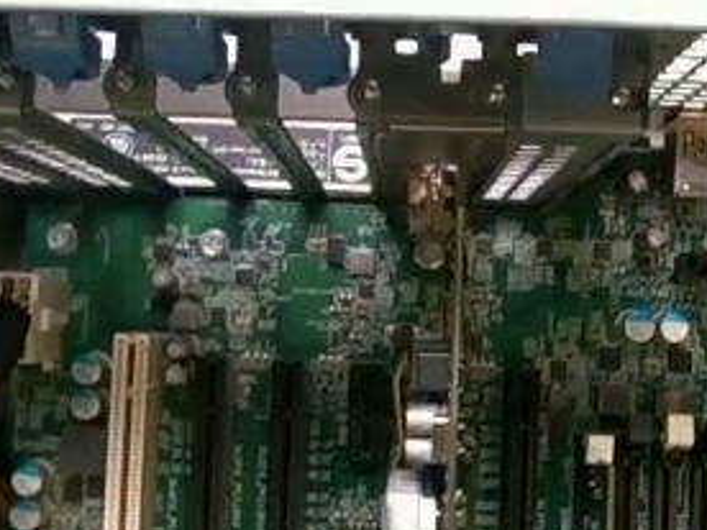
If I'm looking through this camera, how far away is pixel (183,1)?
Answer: approx. 5.0 in
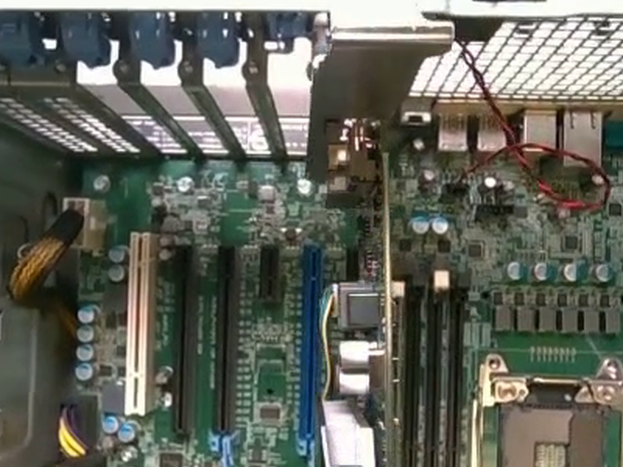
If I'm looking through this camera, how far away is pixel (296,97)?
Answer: approx. 8.4 in
